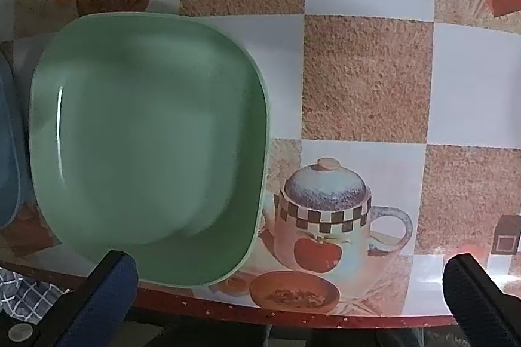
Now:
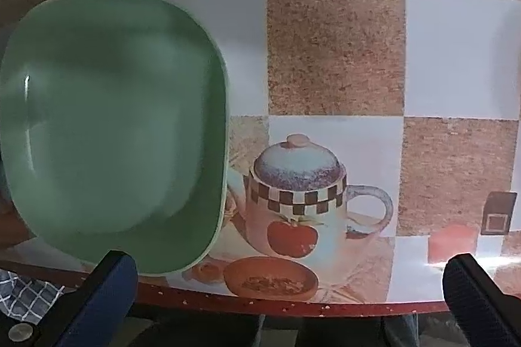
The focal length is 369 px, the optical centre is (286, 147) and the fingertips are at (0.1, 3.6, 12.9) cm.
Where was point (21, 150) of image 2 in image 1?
[51, 159]
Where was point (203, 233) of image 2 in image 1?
[235, 248]
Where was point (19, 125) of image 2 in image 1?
[50, 135]
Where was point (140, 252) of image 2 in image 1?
[167, 263]
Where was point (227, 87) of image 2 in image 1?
[264, 111]
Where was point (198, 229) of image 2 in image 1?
[230, 245]
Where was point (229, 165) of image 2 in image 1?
[264, 185]
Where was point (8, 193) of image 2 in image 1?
[34, 200]
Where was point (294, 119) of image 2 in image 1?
[326, 144]
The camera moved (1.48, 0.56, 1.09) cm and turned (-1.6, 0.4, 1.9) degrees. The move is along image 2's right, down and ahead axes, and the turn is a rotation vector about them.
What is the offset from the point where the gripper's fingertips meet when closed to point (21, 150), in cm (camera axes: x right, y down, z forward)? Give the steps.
Same point in image 1: (51, 159)
Lens distortion: too large to triangulate
Estimated depth ≈ 18.7 cm
Right of the camera ≈ -16.6 cm
Down from the camera ≈ 0.2 cm
From the fingertips = (right, down, depth) - fingertips = (-16.6, 0.2, 18.7) - (0.1, 3.6, 12.9) = (-16.7, -3.4, 5.8) cm
Would the fingertips close on that exact spot? no
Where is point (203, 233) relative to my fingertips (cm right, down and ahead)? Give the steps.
Same point in image 1: (235, 248)
Lens distortion: small
With the camera's turn undone = (235, 248) rotated by (1.6, -0.4, -1.9) degrees = (236, 239)
Shift in x = 236 - 203 = 33 px
Pixels from centre = 236 - 286 = -50 px
Depth = (focal length · move right - pixels from centre · move ahead) / shift = (369 · 1.48 - (-50) · 1.09) / 33 = (546.12 - (-54.5)) / 33 = 600.62 / 33 = 18.2 cm
Right of the camera ≈ -4.3 cm
Down from the camera ≈ 4.4 cm
From the fingertips = (right, down, depth) - fingertips = (-4.3, 4.4, 18.2) - (0.1, 3.6, 12.9) = (-4.4, 0.8, 5.3) cm
Would the fingertips close on that exact spot? no
